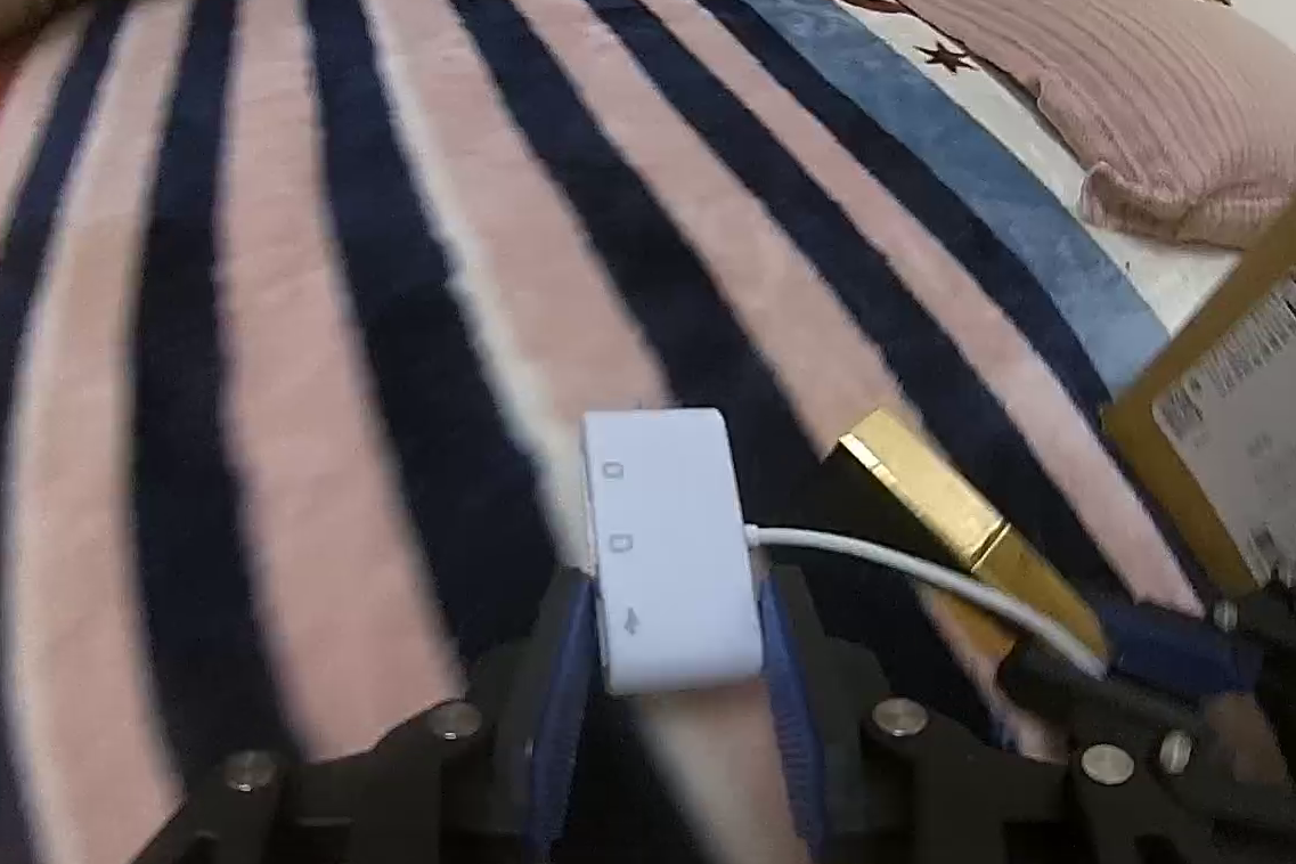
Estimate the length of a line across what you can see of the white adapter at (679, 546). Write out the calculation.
Real span ≈ 2.6 cm
Edge pixels: (595, 555), (745, 539)
Span in pixels = √((745 - 595)² + (555 - 539)²) = 151 px
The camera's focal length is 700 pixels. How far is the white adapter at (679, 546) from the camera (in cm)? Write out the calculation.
Depth = focal length × real span / span in pixels = 700 × 2.6 / 151 = 12.1 cm
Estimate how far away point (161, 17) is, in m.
0.254
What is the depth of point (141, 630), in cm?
11.1
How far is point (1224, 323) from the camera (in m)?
0.153
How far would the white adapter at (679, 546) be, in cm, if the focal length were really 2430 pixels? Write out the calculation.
Depth = focal length × real span / span in pixels = 2430 × 2.6 / 151 = 41.8 cm
